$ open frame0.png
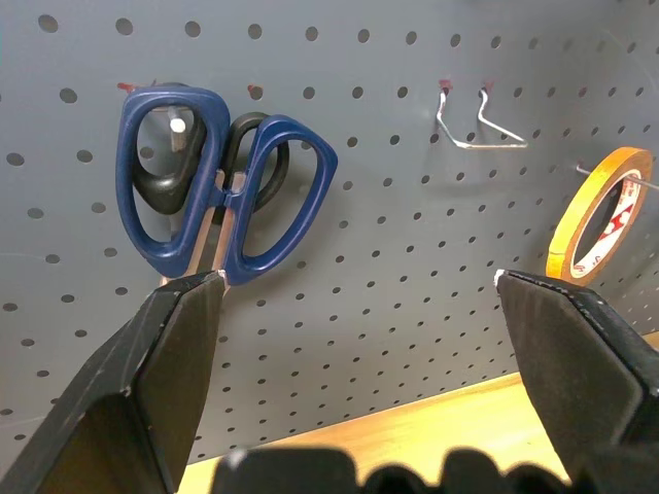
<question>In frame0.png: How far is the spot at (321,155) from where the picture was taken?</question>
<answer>160 mm</answer>
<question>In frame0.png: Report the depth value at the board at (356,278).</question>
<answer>255 mm</answer>
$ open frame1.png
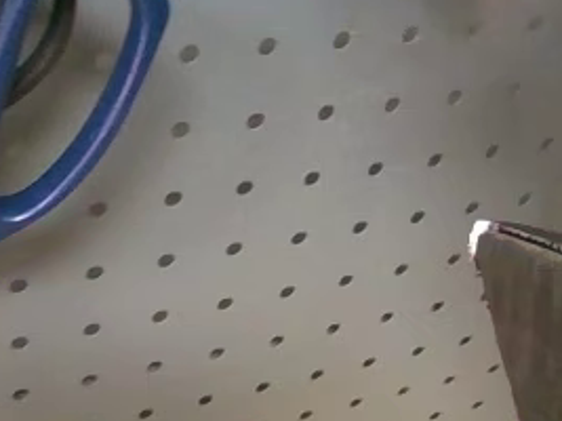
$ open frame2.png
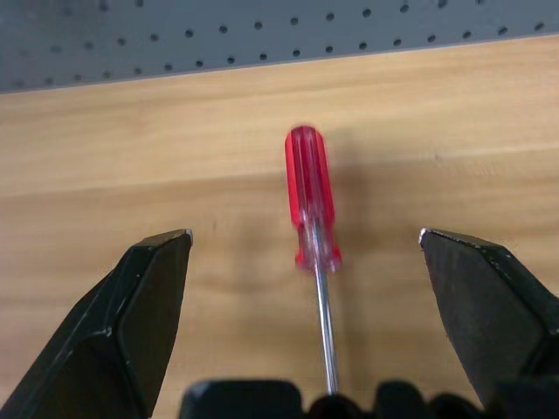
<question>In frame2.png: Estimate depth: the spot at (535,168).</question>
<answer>174 mm</answer>
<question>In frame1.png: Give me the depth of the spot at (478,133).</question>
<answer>294 mm</answer>
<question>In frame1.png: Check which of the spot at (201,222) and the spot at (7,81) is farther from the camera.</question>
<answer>the spot at (201,222)</answer>
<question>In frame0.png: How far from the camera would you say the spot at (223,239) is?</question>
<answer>168 mm</answer>
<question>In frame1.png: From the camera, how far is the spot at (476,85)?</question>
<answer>281 mm</answer>
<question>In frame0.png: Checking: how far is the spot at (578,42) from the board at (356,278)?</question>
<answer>180 mm</answer>
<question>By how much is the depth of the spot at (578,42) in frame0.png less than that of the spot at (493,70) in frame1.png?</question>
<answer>63 mm</answer>
